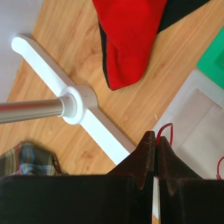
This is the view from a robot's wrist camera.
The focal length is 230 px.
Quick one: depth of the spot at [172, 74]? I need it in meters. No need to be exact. 0.25 m
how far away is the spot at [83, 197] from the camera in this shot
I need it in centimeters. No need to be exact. 3 cm
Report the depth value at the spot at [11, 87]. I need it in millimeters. 511 mm
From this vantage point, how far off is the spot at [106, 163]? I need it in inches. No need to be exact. 13 in
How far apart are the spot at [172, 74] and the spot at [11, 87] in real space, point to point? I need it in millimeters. 372 mm
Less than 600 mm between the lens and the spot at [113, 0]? yes
